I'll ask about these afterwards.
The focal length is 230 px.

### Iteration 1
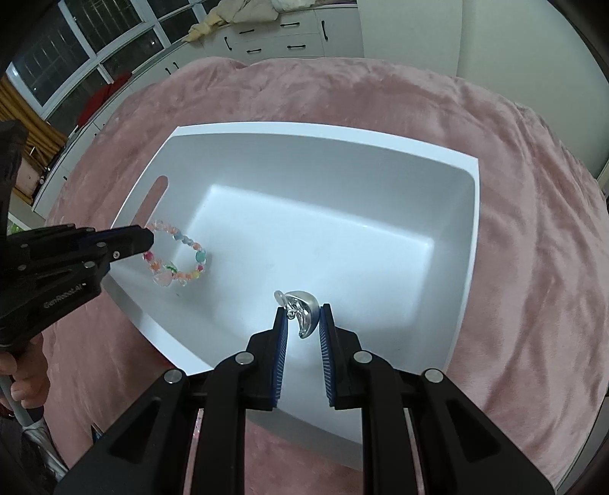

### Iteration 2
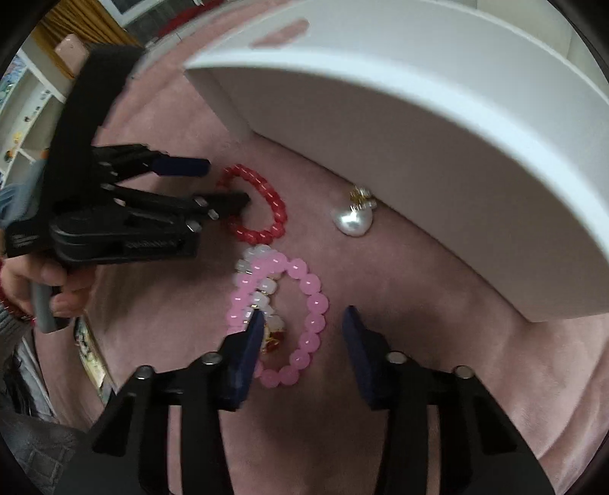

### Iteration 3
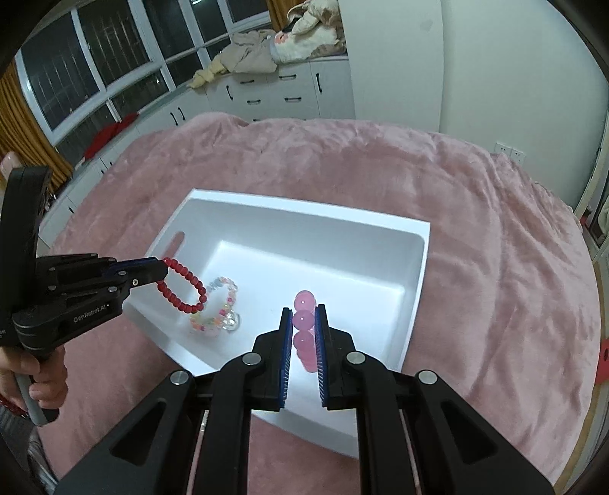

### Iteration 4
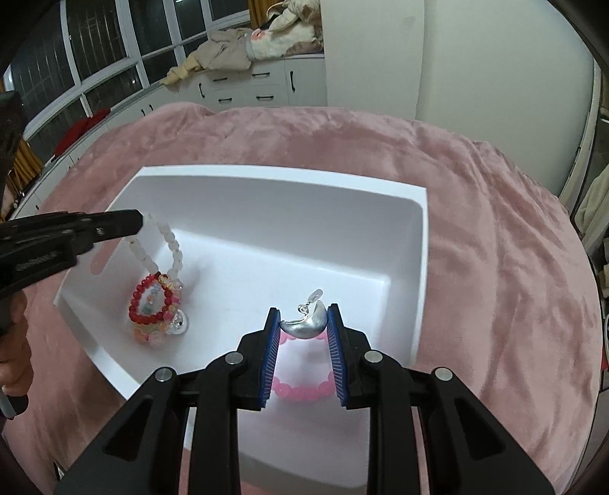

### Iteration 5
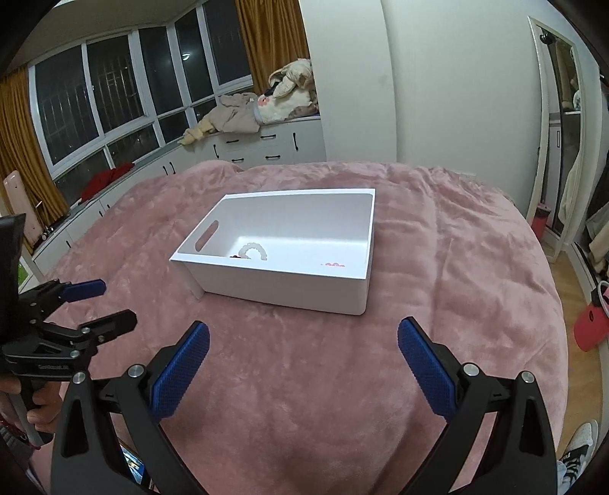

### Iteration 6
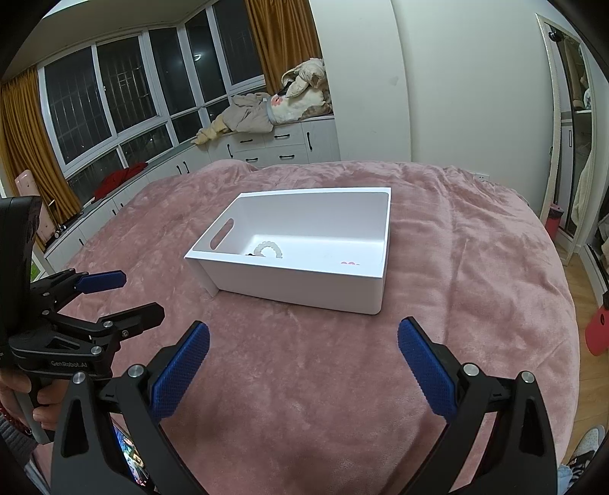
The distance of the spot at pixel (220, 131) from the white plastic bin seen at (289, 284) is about 190.3 cm.
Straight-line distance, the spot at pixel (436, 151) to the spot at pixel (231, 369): 121.7 cm.
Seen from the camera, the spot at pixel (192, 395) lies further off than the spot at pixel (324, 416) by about 4.0 cm.
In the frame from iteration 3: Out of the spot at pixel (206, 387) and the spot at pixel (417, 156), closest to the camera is the spot at pixel (206, 387).
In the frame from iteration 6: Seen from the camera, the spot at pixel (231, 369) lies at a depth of 26.7 cm.
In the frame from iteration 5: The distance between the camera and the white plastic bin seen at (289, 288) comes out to 28.8 cm.
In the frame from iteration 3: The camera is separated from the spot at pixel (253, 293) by 29.0 cm.
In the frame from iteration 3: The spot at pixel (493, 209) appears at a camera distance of 25.2 cm.
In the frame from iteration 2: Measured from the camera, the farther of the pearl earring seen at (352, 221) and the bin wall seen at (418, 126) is the pearl earring.
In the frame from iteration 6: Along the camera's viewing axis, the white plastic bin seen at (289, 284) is 29.8 cm out.
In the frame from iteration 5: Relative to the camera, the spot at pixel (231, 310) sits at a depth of 34.2 cm.
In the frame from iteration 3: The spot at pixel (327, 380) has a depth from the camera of 6.8 cm.
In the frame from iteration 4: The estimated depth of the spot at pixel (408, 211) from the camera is 13.7 cm.
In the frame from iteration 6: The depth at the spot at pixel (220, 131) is 170.5 cm.
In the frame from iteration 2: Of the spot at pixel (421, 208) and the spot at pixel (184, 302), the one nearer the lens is the spot at pixel (421, 208).
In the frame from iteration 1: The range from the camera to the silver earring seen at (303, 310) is 11.8 cm.
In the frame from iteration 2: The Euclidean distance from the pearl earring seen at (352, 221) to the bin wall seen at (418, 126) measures 8.1 cm.
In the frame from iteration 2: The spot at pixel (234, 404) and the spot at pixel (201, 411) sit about 1.5 cm from each other.
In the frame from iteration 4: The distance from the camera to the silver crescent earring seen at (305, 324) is 11.1 cm.
